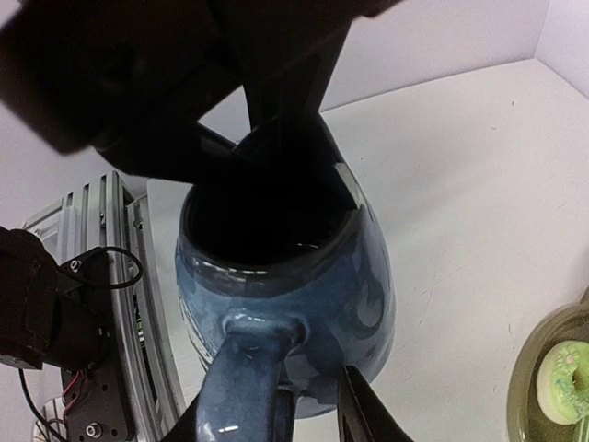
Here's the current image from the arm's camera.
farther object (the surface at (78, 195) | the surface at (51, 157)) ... surface at (78, 195)
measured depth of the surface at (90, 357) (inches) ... 9
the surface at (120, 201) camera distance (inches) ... 14
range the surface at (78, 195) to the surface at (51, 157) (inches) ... 3
